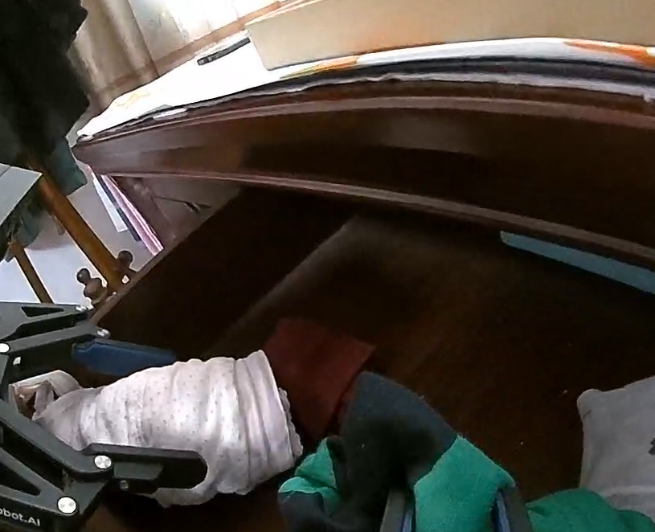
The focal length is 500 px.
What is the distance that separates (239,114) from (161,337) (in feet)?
0.513

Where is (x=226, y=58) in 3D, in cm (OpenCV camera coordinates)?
(-10.6, -20.2, 44.5)

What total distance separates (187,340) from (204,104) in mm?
151

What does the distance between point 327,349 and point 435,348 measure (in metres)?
0.057

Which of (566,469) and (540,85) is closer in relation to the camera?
(540,85)

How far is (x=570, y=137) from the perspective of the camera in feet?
0.369

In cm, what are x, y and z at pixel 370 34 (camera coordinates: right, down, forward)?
(1.3, -9.7, 19.1)

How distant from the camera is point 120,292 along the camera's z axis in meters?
0.295

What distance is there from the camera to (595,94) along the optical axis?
10.3 cm

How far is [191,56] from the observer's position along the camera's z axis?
124.2 cm

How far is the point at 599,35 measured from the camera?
0.123 metres

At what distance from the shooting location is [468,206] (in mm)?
165

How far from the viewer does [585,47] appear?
106 millimetres

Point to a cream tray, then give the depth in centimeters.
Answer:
(604,6), 11.4 centimeters

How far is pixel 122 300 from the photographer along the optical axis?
0.954 ft

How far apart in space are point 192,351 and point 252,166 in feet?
0.439

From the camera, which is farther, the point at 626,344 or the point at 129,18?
the point at 129,18
